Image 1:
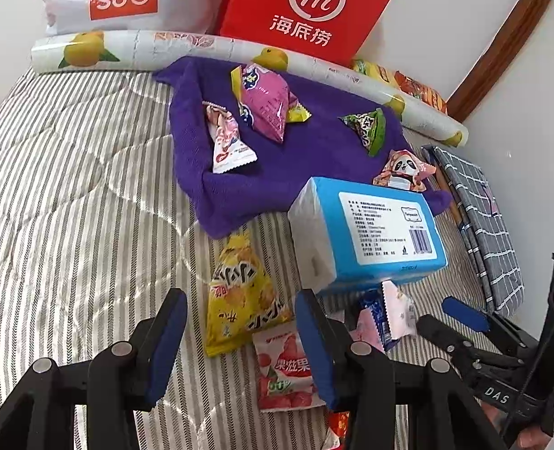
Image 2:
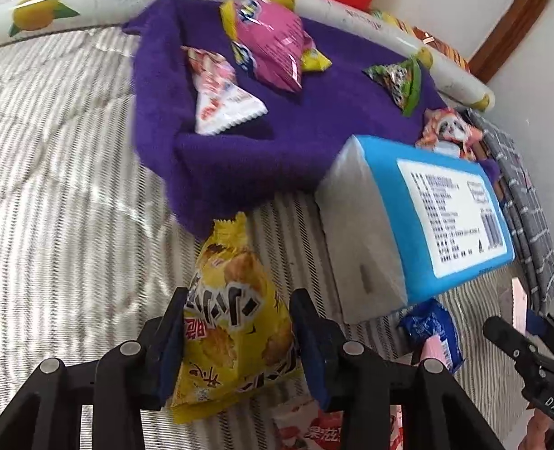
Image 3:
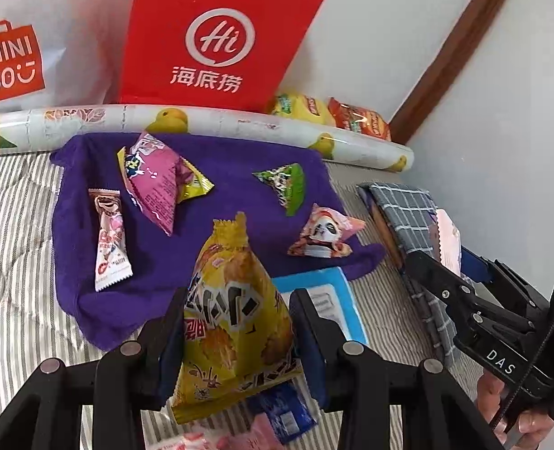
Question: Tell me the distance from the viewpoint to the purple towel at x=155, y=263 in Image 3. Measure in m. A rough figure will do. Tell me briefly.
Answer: Maybe 0.25 m.

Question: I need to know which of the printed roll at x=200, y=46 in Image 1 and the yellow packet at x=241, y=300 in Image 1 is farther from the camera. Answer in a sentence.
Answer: The more distant is the printed roll.

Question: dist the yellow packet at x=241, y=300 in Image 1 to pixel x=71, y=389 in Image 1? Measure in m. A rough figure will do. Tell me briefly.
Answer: approx 0.12 m

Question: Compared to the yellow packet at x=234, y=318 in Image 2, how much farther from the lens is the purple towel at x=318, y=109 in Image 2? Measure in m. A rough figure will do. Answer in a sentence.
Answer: The gap is 0.13 m.

